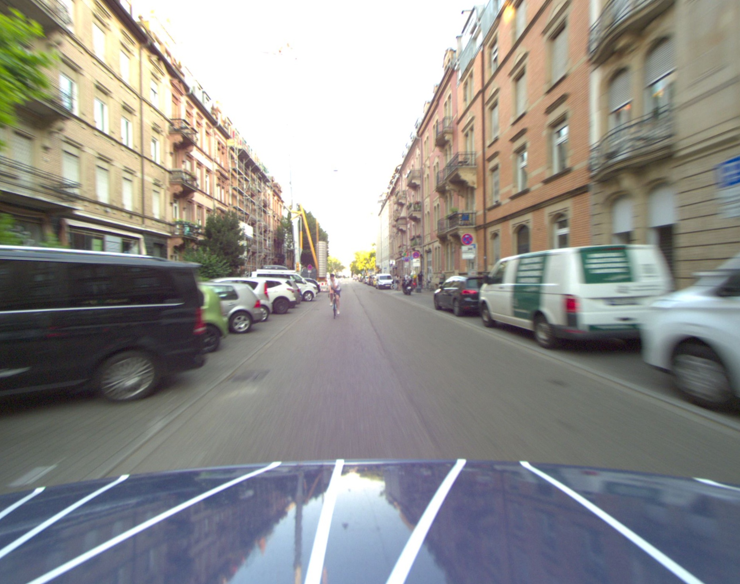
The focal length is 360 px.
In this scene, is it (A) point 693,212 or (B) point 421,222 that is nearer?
(A) point 693,212

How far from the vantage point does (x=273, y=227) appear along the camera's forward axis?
187ft

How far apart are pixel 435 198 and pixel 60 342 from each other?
1193 inches

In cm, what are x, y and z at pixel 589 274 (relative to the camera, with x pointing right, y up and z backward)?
(367, 32, -641)

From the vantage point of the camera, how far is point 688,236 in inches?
339

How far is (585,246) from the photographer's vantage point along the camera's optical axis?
1215 cm

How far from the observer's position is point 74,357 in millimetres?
3808

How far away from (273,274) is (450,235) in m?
11.6

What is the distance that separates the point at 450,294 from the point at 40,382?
11.5m

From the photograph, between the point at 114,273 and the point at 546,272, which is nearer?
the point at 114,273

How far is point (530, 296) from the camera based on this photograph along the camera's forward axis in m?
7.55

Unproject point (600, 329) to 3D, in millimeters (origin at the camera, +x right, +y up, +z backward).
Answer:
(3795, -615, -6346)

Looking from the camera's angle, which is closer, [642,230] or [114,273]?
[114,273]

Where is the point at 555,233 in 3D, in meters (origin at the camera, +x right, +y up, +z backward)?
(6.90, 2.23, -14.14)

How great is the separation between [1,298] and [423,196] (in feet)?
116

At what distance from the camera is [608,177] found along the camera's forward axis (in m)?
10.2

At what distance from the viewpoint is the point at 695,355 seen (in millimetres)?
4390

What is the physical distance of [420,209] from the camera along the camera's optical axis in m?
37.6

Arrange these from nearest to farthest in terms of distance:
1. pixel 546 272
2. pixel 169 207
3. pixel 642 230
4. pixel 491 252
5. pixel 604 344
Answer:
pixel 604 344 < pixel 546 272 < pixel 642 230 < pixel 491 252 < pixel 169 207

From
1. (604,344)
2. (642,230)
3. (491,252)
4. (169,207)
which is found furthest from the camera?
(169,207)

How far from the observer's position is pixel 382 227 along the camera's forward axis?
3127 inches

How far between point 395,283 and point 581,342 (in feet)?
109

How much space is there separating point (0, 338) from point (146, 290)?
1423mm
